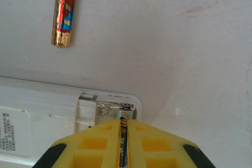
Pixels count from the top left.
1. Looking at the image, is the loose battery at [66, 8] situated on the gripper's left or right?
Left.
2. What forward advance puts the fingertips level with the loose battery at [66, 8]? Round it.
2 cm.
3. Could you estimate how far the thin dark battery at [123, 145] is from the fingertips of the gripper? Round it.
1 cm.
